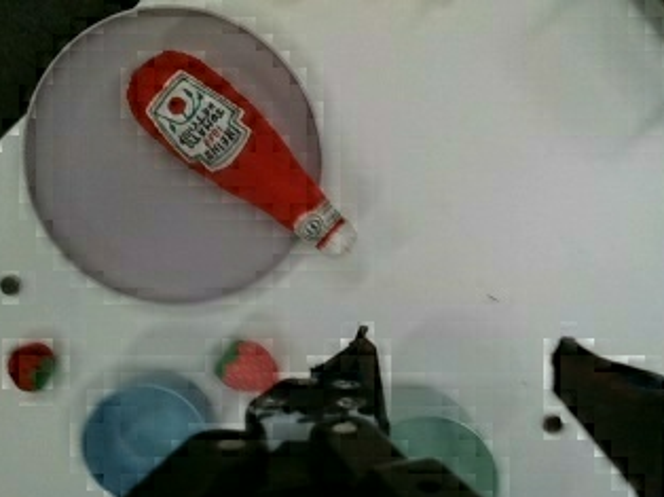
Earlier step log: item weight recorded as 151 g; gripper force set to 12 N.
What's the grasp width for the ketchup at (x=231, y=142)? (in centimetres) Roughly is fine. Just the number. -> 6
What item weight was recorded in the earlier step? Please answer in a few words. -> 151 g
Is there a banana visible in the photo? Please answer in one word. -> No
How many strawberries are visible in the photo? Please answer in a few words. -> Two strawberries
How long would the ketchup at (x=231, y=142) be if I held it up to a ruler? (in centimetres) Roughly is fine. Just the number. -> 22
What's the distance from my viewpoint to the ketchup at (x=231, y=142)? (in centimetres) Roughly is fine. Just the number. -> 51
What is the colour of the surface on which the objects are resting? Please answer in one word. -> White
